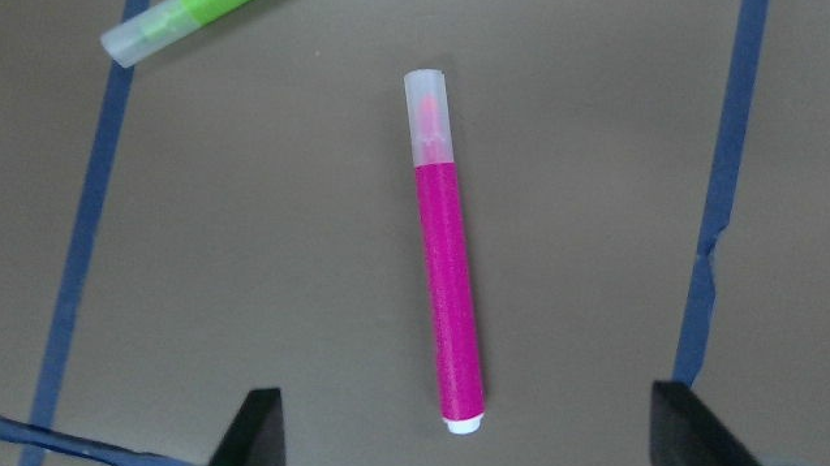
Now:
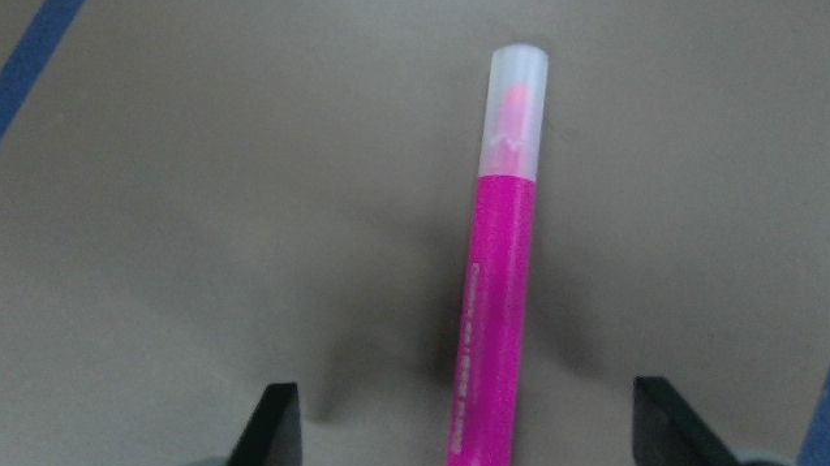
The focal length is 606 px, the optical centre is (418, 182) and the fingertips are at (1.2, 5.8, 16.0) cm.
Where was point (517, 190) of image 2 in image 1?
[439, 173]
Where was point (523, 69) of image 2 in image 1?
[425, 86]
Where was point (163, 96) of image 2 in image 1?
[192, 169]
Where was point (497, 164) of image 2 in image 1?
[421, 158]
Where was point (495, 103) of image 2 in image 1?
[412, 114]
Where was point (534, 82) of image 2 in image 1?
[436, 93]
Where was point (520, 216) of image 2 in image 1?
[446, 191]
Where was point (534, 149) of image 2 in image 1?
[447, 139]
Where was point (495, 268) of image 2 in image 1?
[437, 235]
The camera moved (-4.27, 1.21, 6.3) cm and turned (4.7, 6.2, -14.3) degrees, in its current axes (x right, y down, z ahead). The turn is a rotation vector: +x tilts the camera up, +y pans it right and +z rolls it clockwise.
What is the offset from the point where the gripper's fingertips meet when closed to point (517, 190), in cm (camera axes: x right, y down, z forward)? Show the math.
In image 1: (439, 173)
Lens distortion: small
With the camera's turn undone = (439, 173) rotated by (-4.7, -6.2, 14.3) degrees = (369, 220)
Shift in x = 369 − 517 = -148 px
Pixels from centre = 369 − 418 = -49 px
Depth = (focal length × move right − pixels from centre × move ahead) ÷ shift = (606 × (-4.27) − (-49) × 6.3) ÷ (-148) = (-2587.62 − (-308.7)) ÷ (-148) = -2278.92 ÷ (-148) = 15.4 cm
Right of the camera = (x − centre x) × depth ÷ focal length = (517 − 418) × 15.4 ÷ 606 = 2.5 cm
Down from the camera = (y − centre y) × depth ÷ focal length = (190 − 182) × 15.4 ÷ 606 = 0.2 cm
From the fingertips = (right, down, depth) − fingertips = (2.5, 0.2, 15.4) − (1.2, 5.8, 16.0) = (1.3, -5.6, -0.6) cm
Between the fingers? no
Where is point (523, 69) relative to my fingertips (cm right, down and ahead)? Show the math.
In image 1: (425, 86)
Lens distortion: small
With the camera's turn undone = (425, 86) rotated by (-4.7, -6.2, 14.3) degrees = (377, 132)
Shift in x = 377 − 523 = -146 px
Pixels from centre = 377 − 418 = -41 px
Depth = (focal length × move right − pixels from centre × move ahead) ÷ shift = (606 × (-4.27) − (-41) × 6.3) ÷ (-146) = (-2587.62 − (-258.3)) ÷ (-146) = -2329.32 ÷ (-146) = 16.0 cm
Right of the camera = (x − centre x) × depth ÷ focal length = (523 − 418) × 16.0 ÷ 606 = 2.8 cm
Down from the camera = (y − centre y) × depth ÷ focal length = (69 − 182) × 16.0 ÷ 606 = -3.0 cm
From the fingertips = (right, down, depth) − fingertips = (2.8, -3.0, 16.0) − (1.2, 5.8, 16.0) = (1.6, -8.8, 0.0) cm
Between the fingers? no
